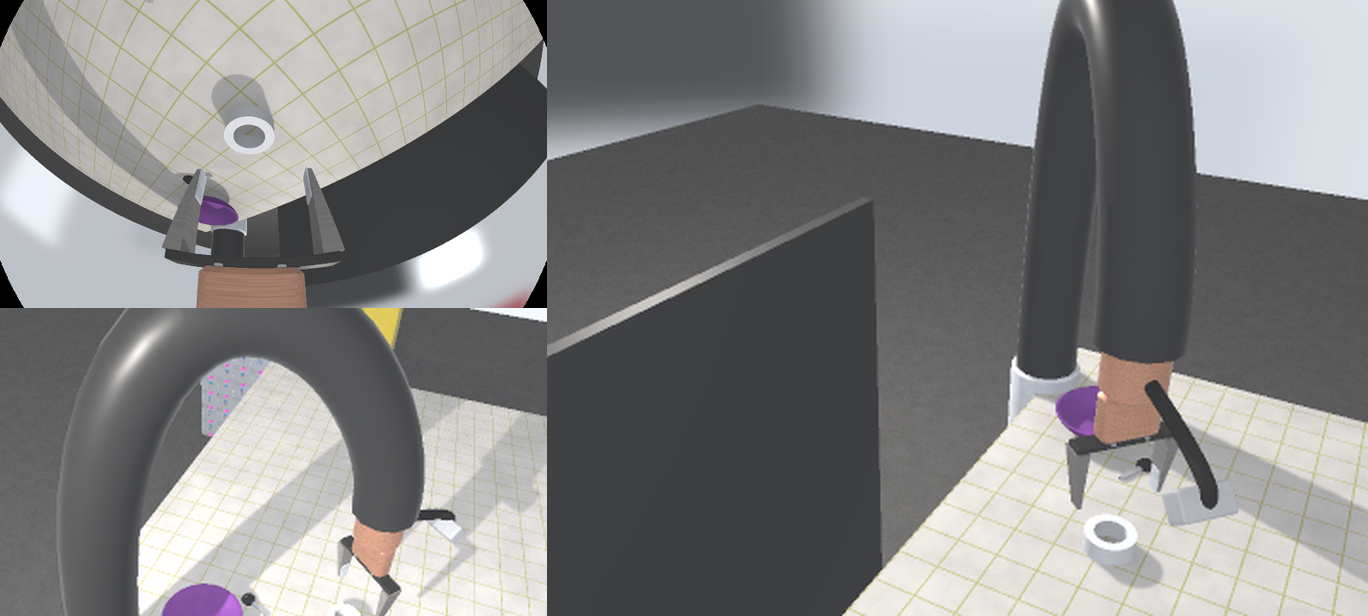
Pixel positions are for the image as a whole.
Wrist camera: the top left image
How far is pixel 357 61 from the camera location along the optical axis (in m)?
0.140

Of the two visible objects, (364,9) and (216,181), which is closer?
(364,9)

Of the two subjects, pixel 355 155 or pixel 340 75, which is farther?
pixel 355 155

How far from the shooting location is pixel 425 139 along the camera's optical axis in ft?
1.586

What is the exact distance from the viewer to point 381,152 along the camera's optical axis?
0.769ft

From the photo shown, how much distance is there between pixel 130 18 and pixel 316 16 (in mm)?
158

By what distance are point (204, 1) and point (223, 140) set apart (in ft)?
0.485

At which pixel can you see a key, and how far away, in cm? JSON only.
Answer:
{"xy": [188, 178], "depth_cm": 25.6}

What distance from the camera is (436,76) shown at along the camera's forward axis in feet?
0.456

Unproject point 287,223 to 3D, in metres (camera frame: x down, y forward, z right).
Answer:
(0.289, 0.729, 0.059)

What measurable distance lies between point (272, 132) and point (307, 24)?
10.4 cm

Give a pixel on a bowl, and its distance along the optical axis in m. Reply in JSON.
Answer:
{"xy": [216, 212], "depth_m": 0.346}

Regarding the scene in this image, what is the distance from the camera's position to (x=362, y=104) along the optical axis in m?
0.175

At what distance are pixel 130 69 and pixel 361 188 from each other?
678 millimetres

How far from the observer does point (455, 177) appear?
1.172 feet

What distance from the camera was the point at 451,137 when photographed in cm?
41.0

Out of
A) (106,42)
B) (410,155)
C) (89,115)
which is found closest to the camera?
(106,42)

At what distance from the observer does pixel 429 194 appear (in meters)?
0.404

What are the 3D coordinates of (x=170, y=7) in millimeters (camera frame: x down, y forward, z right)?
(-116, 95, -81)
